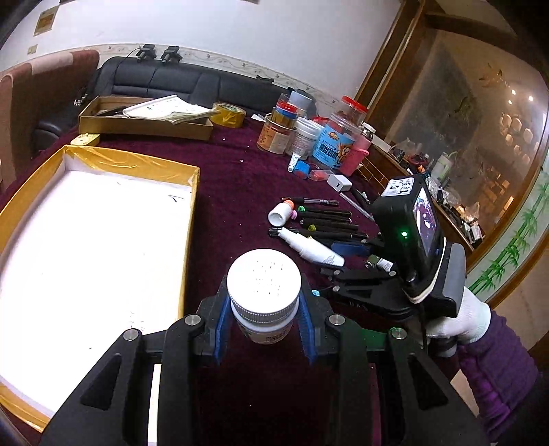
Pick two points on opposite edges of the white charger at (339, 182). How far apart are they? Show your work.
True span ≈ 6.1 cm
Endpoints: (330, 174), (347, 190)
Apparent span = sqrt((347 - 330)^2 + (190 - 174)^2) = 23 px
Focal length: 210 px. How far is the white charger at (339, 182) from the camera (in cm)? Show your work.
Distance = focal length * true span / apparent span = 210 * 6.1 / 23 = 55.7 cm
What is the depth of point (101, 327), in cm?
12.0
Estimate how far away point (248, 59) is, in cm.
129.7
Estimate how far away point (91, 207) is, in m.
0.20
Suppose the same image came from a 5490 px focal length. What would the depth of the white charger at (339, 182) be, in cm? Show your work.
Distance = focal length * true span / apparent span = 5490 * 6.1 / 23 = 1456.0 cm
